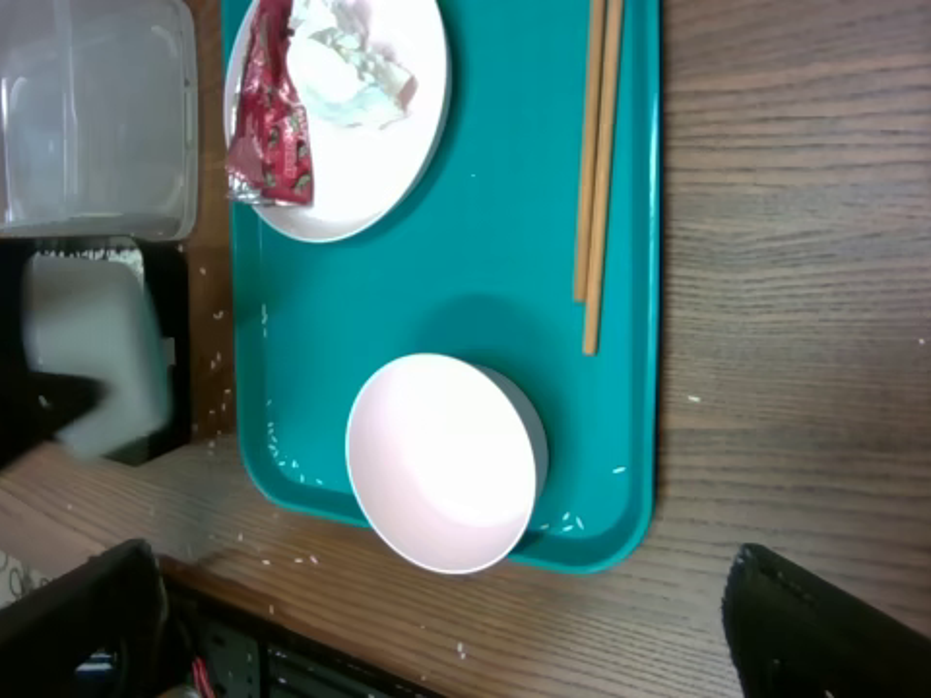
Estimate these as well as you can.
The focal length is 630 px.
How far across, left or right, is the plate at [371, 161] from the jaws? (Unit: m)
left: 0.046 meters
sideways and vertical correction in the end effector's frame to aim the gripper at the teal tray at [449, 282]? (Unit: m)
right: 0.003 meters, down: 0.051 meters
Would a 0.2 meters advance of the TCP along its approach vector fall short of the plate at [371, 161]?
yes
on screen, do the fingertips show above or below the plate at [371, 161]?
below
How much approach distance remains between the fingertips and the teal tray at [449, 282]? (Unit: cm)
about 28.9 centimeters
